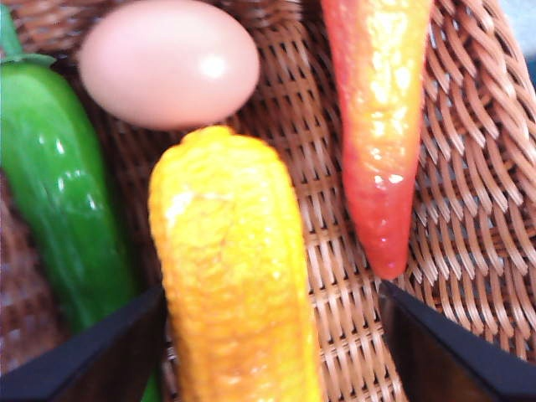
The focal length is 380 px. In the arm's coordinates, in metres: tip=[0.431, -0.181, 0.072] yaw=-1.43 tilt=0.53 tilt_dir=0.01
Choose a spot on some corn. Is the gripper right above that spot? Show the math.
Corn: pixel (230, 277)
Where the gripper would land: (277, 292)
Offset right in the image ≈ -0.015 m
Offset up in the image ≈ 0.005 m
Image right, in the arm's axes = (cos(yaw), sin(yaw)) = (cos(-1.43), sin(-1.43)) = (0.140, -0.990)
Image up, in the arm's axes = (-sin(yaw), cos(yaw)) = (0.990, 0.140)
Move = offset right × image right + offset up × image up = -0.015 × (0.140, -0.990) + 0.005 × (0.990, 0.140) = (0.003, 0.016) m
New position = tip + move = (0.431, -0.181) + (0.003, 0.016) = (0.434, -0.165) m
Length of the move = √(0.003² + 0.016²) = 0.016 m
Lined up (within 0.02 m)? 0.016 < 0.02, so yes
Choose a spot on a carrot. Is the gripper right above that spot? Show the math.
Carrot: pixel (377, 126)
Where the gripper would land: (277, 292)
Offset right in the image ≈ 0.033 m
Offset up in the image ≈ 0.055 m
Image right, in the arm's axes = (cos(yaw), sin(yaw)) = (cos(-1.43), sin(-1.43)) = (0.140, -0.990)
Image up, in the arm's axes = (-sin(yaw), cos(yaw)) = (0.990, 0.140)
Move = offset right × image right + offset up × image up = 0.033 × (0.140, -0.990) + 0.055 × (0.990, 0.140) = (0.059, -0.025) m
New position = tip + move = (0.431, -0.181) + (0.059, -0.025) = (0.490, -0.206) m
Length of the move = √(0.059² + (-0.025)²) = 0.064 m
Lined up (within 0.02 m)? 0.064 ≥ 0.02, so no
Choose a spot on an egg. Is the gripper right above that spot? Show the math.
Egg: pixel (168, 63)
Where the gripper would land: (277, 292)
Offset right in the image ≈ -0.036 m
Offset up in the image ≈ 0.074 m
Image right, in the arm's axes = (cos(yaw), sin(yaw)) = (cos(-1.43), sin(-1.43)) = (0.140, -0.990)
Image up, in the arm's axes = (-sin(yaw), cos(yaw)) = (0.990, 0.140)
Move = offset right × image right + offset up × image up = -0.036 × (0.140, -0.990) + 0.074 × (0.990, 0.140) = (0.068, 0.046) m
New position = tip + move = (0.431, -0.181) + (0.068, 0.046) = (0.499, -0.135) m
Length of the move = √(0.068² + 0.046²) = 0.082 m
Lined up (within 0.02 m)? 0.082 ≥ 0.02, so no
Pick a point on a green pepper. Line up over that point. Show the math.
Green pepper: pixel (59, 185)
Where the gripper would land: (277, 292)
Offset right in the image ≈ -0.071 m
Offset up in the image ≈ 0.034 m
Image right, in the arm's axes = (cos(yaw), sin(yaw)) = (cos(-1.43), sin(-1.43)) = (0.140, -0.990)
Image up, in the arm's axes = (-sin(yaw), cos(yaw)) = (0.990, 0.140)
Move = offset right × image right + offset up × image up = -0.071 × (0.140, -0.990) + 0.034 × (0.990, 0.140) = (0.024, 0.075) m
New position = tip + move = (0.431, -0.181) + (0.024, 0.075) = (0.455, -0.106) m
Length of the move = √(0.024² + 0.075²) = 0.079 m
Lined up before moving (within 0.02 m)? 0.079 ≥ 0.02, so no
